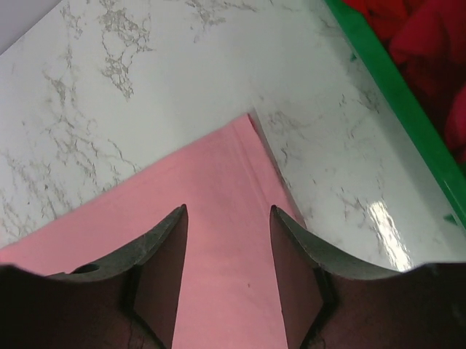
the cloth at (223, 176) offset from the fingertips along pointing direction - 8.1 cm
